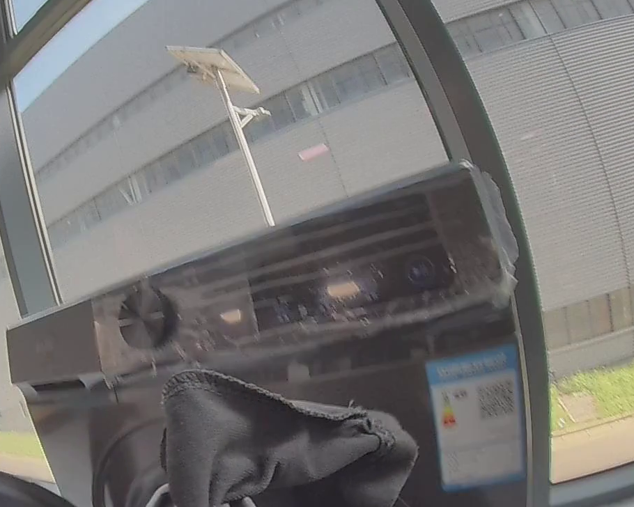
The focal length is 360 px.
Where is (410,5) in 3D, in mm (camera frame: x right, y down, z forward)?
(237, -544, 758)

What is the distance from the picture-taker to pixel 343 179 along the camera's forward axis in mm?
912

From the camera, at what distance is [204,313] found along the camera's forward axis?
296 mm

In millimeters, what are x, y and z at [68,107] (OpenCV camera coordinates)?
(-896, -597, 1122)

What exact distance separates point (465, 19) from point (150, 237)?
1037 mm

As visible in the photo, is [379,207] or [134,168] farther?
[134,168]

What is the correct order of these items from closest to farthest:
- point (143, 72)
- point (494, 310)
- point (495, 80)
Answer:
point (494, 310)
point (495, 80)
point (143, 72)

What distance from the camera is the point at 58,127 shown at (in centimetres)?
113.6

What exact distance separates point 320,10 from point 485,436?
3.326ft

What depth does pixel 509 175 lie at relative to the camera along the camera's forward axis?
0.73 m

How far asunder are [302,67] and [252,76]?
139 millimetres

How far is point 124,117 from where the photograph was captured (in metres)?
1.06

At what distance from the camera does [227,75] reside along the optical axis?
966 millimetres

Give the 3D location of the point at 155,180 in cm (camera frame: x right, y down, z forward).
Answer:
(-48.1, -23.6, 103.4)

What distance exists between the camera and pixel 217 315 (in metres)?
0.29

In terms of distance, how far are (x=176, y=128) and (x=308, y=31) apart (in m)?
0.47

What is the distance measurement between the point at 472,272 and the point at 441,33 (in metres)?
0.71

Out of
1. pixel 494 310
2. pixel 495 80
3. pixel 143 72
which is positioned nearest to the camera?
pixel 494 310

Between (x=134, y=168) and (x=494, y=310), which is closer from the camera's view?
(x=494, y=310)

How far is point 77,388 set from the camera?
33.9 centimetres

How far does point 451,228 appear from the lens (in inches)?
10.15

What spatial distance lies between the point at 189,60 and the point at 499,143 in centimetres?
85.5
